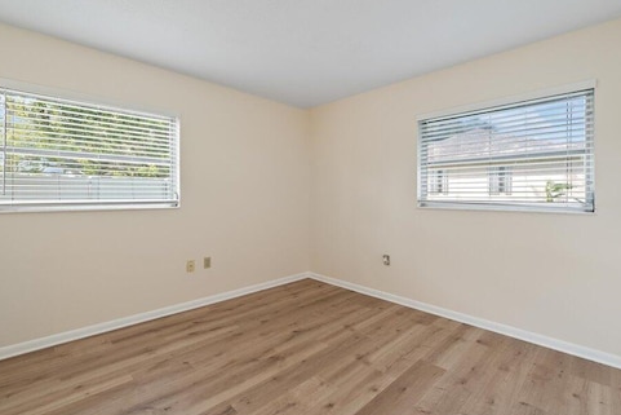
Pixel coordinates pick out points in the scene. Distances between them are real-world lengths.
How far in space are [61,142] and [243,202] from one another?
1.77 metres

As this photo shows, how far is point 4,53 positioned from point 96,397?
2.41m

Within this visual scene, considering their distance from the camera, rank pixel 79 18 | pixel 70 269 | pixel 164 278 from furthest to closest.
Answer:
pixel 164 278 → pixel 70 269 → pixel 79 18

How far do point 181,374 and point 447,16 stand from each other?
9.79 feet

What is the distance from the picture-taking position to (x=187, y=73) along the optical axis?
3082 mm

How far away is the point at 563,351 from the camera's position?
7.92 ft

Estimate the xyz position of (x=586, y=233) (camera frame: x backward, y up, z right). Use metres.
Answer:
(-2.30, -0.18, 1.99)

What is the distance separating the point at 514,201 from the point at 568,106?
800 millimetres

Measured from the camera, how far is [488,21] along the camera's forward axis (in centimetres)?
216

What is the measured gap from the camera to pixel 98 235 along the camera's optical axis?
2657 millimetres

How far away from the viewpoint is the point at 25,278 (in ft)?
7.64

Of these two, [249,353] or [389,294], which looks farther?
[389,294]

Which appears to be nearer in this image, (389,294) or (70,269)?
(70,269)

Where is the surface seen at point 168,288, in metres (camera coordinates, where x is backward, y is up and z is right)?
(-3.09, -0.78, -1.38)

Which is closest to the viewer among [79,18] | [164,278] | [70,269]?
[79,18]

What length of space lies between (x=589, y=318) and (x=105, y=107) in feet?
13.6

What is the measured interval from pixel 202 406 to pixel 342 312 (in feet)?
5.47

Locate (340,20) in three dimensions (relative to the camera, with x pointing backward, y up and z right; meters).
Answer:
(-2.14, 1.31, 0.21)

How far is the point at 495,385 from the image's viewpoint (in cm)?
200

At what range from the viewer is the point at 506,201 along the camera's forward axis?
269 cm

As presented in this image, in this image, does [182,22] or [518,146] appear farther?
[518,146]

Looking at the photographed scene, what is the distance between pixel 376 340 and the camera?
2.60 meters

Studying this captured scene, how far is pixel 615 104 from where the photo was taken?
7.07 feet
